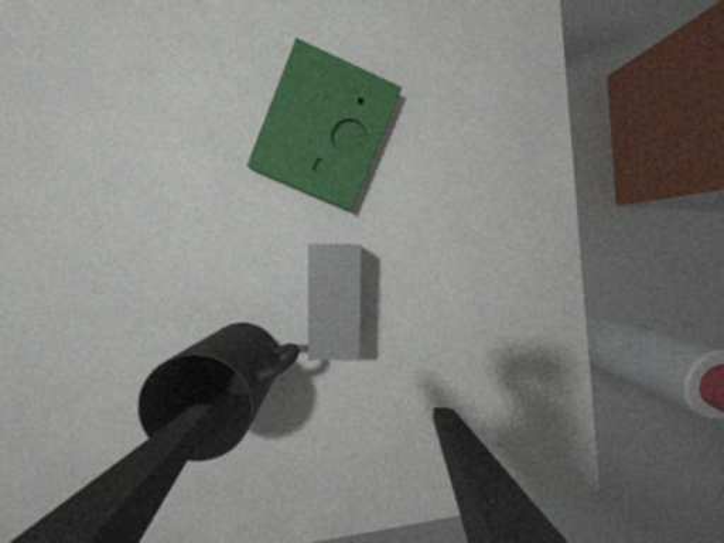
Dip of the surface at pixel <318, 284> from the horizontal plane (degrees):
0
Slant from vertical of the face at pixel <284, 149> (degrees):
90
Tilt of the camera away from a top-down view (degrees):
5
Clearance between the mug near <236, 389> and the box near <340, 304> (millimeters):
9
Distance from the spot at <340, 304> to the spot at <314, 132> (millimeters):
190
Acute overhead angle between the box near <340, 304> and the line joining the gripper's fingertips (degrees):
90
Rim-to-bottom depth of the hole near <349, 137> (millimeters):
7
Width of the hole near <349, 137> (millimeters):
41
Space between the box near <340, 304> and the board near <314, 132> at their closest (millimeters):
38
